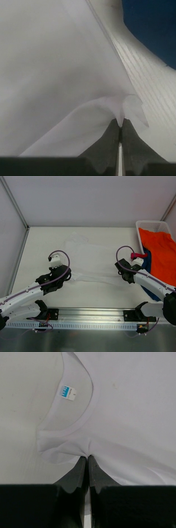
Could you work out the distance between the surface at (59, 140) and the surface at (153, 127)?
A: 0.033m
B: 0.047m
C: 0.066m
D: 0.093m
D: 0.093m
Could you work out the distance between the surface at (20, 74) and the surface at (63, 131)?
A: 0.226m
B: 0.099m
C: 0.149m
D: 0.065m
D: 0.065m
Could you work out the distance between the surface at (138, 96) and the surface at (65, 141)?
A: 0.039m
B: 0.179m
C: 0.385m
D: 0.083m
D: 0.083m
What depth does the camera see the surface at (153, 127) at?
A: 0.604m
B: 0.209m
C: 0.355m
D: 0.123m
B: 0.209m
